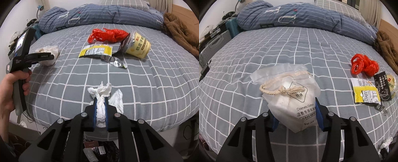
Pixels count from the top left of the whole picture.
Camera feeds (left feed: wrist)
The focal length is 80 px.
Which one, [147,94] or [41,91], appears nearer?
[147,94]

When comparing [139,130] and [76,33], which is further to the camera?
[76,33]

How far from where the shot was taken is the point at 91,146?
1.120 ft

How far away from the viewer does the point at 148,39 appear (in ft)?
1.074

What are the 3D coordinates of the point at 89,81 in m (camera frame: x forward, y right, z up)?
(0.165, -0.025, 0.000)

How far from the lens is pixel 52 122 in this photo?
5.31 inches

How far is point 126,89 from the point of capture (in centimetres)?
14.7

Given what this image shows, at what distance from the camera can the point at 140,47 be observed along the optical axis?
178 millimetres

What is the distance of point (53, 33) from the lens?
0.657 m

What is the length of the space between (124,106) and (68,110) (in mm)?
108

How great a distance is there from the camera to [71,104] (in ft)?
0.453

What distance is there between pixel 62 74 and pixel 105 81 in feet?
0.407

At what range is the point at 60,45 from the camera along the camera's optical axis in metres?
0.330

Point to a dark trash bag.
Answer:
(99, 149)

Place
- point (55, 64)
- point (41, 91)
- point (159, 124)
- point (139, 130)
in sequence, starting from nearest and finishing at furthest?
1. point (139, 130)
2. point (159, 124)
3. point (41, 91)
4. point (55, 64)

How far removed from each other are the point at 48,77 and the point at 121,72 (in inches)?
8.18

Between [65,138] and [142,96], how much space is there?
0.486 feet

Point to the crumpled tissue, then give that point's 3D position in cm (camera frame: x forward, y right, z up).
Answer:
(101,99), at (11.0, 0.0, -2.7)

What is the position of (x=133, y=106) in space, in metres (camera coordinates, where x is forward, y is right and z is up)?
(0.128, 0.060, -0.047)
